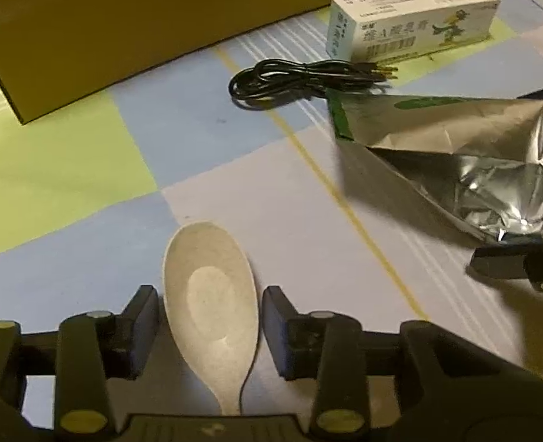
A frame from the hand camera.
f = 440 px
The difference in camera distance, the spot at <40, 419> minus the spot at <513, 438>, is 0.080 meters.
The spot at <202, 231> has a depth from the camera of 0.163 meters.
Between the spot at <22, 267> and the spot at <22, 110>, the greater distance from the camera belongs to the spot at <22, 110>.
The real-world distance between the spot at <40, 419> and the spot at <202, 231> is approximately 0.096 meters.
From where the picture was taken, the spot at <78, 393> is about 0.066 meters away.
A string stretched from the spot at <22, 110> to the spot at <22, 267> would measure 0.089 meters.
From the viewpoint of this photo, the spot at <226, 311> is 0.152 meters away.
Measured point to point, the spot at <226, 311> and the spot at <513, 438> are 0.110 meters apart.
